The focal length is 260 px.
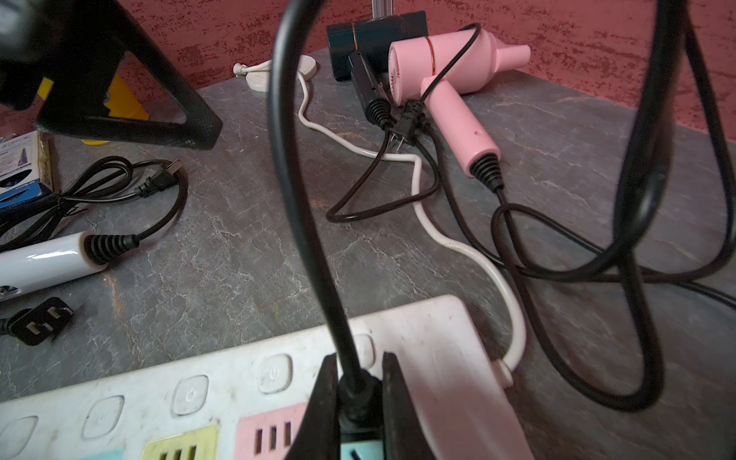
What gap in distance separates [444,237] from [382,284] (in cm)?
5.6

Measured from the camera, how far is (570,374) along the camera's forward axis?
5.39 inches

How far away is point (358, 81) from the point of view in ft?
1.11

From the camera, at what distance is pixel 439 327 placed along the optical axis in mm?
132

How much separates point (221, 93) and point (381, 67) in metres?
0.28

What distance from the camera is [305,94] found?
1.276ft

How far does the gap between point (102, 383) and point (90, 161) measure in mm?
350

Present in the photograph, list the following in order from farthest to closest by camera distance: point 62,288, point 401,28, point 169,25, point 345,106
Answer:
point 169,25 > point 401,28 > point 345,106 > point 62,288

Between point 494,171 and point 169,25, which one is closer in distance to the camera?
point 494,171

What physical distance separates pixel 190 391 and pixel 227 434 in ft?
0.10

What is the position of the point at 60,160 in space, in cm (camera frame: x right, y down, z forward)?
(-42.0, -8.4, 35.7)

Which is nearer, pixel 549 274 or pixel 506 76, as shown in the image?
pixel 549 274

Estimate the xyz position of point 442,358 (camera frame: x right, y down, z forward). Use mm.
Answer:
(38, 59, 123)

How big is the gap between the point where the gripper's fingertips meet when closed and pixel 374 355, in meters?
0.03

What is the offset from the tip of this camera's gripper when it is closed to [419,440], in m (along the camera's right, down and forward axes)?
(0.011, -0.009, -0.042)

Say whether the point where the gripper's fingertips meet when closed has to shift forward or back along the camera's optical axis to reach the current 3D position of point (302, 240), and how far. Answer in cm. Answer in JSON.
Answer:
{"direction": "back", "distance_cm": 4.0}

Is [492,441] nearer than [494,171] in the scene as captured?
Yes

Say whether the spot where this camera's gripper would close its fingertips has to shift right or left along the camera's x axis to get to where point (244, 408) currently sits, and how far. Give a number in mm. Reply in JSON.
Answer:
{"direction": "left", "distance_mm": 56}

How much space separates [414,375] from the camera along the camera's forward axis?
12.0cm

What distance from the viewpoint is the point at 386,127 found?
29.0 cm

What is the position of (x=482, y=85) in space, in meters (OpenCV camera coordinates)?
(0.150, -0.164, 0.323)

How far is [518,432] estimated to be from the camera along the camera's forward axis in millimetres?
103

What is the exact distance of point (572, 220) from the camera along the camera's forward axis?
0.20m

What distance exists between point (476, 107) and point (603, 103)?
0.14 meters

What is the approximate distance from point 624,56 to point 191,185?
508 mm

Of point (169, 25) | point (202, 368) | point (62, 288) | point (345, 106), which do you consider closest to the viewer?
point (202, 368)

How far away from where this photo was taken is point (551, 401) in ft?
0.44
